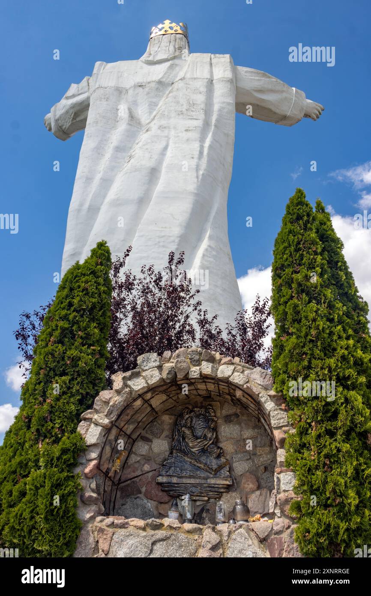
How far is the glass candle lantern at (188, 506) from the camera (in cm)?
539.8
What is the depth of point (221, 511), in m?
5.305
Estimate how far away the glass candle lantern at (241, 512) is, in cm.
519.5
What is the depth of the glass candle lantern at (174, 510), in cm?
526.6
